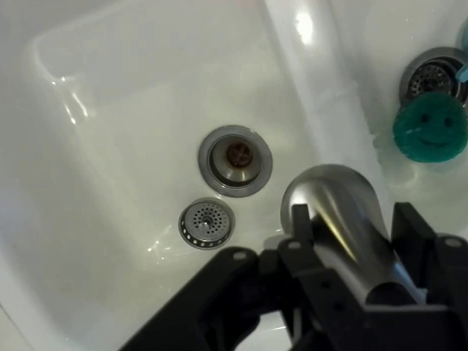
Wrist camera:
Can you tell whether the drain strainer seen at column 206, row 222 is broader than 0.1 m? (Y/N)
N
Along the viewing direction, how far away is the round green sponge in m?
0.504
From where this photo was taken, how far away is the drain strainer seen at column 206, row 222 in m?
0.570
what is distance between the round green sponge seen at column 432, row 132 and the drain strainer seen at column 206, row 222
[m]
0.358
